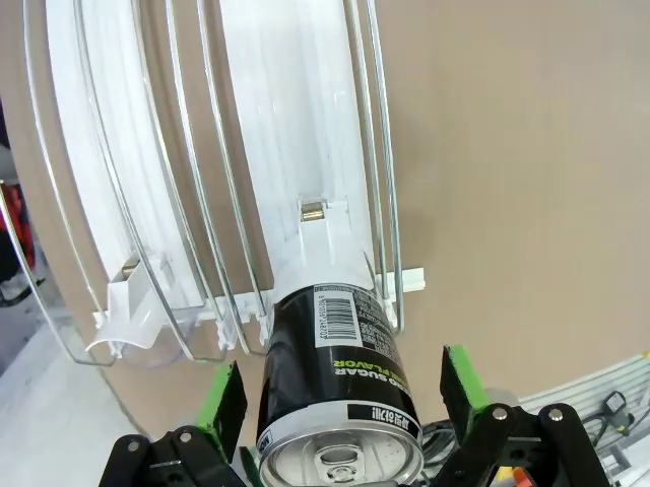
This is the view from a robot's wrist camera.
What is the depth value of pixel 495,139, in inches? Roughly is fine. approx. 8 inches
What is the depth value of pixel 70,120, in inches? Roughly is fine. approx. 7 inches
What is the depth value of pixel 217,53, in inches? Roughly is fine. approx. 7 inches
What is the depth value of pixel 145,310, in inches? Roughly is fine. approx. 8 inches
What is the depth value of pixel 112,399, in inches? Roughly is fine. approx. 55 inches
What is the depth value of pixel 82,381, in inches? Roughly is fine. approx. 49 inches
